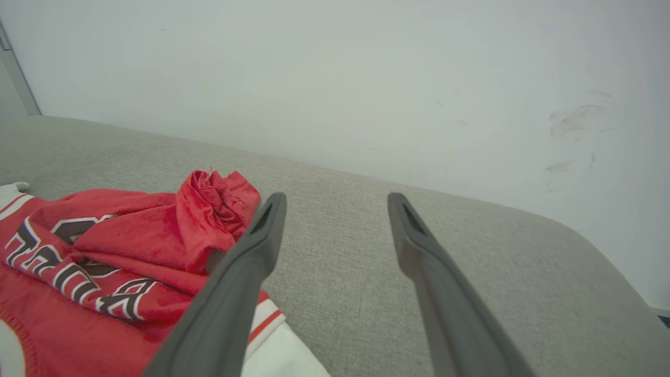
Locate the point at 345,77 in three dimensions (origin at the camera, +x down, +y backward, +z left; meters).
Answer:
(-0.215, -0.506, -0.023)

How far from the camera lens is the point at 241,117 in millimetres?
597

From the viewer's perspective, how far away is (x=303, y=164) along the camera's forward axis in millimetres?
422

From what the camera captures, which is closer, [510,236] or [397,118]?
[510,236]

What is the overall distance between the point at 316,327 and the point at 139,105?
0.74 metres

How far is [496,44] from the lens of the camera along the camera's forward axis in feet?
1.40

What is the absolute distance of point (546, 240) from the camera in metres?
0.33

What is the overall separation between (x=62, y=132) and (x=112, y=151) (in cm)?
15.0

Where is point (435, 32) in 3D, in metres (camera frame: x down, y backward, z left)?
(-0.267, -0.437, -0.176)

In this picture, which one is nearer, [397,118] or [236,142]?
[397,118]

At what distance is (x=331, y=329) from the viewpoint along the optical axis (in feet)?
0.62

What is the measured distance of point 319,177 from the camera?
0.38 meters

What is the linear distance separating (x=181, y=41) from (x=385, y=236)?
0.59 metres

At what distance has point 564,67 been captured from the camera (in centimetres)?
41.8

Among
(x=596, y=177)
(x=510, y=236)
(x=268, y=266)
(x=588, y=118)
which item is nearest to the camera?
(x=268, y=266)

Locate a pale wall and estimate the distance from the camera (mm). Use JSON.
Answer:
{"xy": [366, 79], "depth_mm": 498}

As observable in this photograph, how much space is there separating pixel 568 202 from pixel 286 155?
0.63m

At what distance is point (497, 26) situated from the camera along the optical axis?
0.41m
